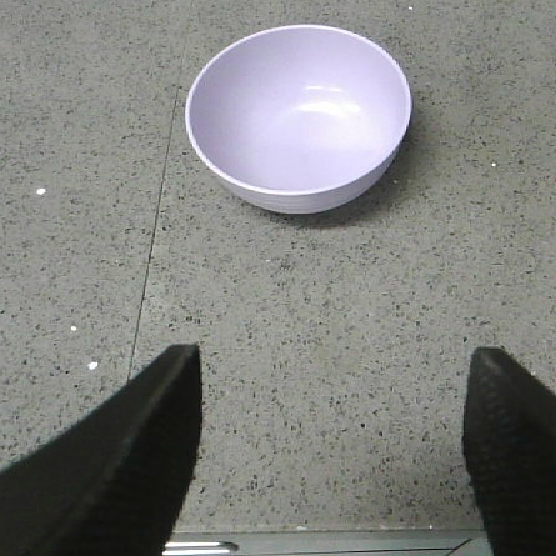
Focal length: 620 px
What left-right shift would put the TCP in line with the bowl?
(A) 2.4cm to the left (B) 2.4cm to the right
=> (A) 2.4cm to the left
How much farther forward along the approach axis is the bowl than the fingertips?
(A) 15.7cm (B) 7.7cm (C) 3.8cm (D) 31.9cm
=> (D) 31.9cm
